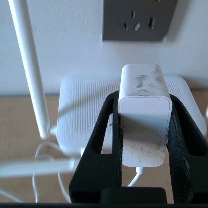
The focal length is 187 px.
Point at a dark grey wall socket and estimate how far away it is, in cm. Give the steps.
Location: (137, 20)
Endpoints: (102, 21), (172, 21)
Size in pixels = 172 - 102 = 70 px
True size ~ 9.2 cm
Distance from the camera = focal length * true size / size in pixels = 187 * 9.2 / 70 = 24.6 cm
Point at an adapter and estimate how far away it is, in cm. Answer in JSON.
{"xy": [143, 115], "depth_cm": 10.5}
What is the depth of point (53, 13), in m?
0.226
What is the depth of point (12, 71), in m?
0.282
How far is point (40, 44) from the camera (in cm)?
25.3
